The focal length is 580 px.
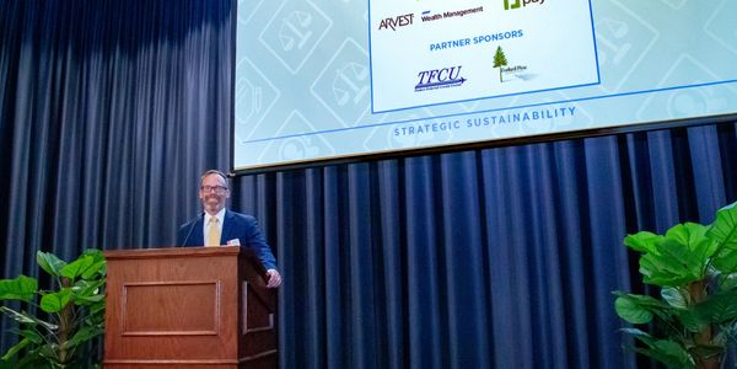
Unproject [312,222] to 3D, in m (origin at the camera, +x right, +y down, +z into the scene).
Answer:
(-0.33, 0.22, 3.38)

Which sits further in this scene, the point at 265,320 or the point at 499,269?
the point at 499,269

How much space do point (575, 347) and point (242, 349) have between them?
1745 millimetres

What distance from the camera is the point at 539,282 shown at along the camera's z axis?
9.68 feet

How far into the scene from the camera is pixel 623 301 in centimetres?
228

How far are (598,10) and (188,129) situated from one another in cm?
252

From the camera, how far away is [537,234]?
3.00 meters

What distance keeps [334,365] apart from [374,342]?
25cm

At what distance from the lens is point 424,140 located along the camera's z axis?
8.99ft

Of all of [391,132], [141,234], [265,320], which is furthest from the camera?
[141,234]

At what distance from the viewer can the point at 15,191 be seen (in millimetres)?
3891

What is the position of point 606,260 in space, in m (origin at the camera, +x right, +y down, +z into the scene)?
(1.18, 0.38, 2.88)

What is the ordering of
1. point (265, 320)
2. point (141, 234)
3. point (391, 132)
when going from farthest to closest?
point (141, 234) > point (391, 132) > point (265, 320)

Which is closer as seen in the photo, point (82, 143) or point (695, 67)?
point (695, 67)

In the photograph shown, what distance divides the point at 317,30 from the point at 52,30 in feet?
7.62

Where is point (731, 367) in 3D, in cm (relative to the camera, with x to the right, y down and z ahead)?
(165, 83, 264)

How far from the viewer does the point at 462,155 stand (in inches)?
127

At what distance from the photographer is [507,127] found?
263 cm

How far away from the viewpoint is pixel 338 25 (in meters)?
3.02

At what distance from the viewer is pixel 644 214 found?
2920 mm

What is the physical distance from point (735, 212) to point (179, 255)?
1.90 meters

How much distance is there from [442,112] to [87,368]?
2.32 metres

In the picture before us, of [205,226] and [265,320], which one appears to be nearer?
[265,320]
